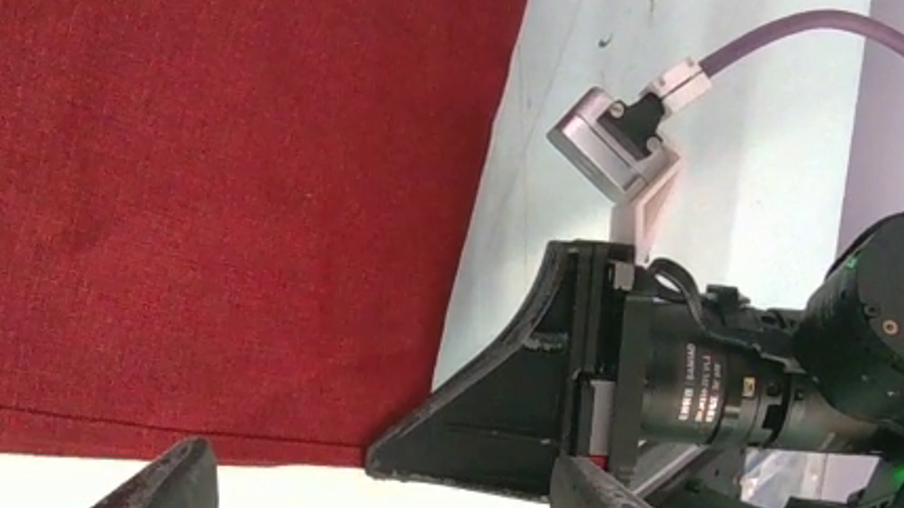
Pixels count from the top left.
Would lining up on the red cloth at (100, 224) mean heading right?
No
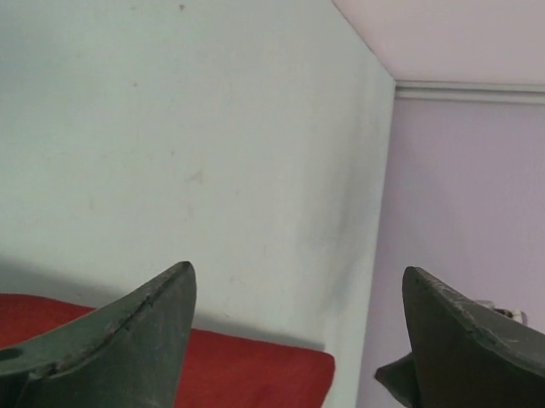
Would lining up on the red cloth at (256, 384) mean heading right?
No
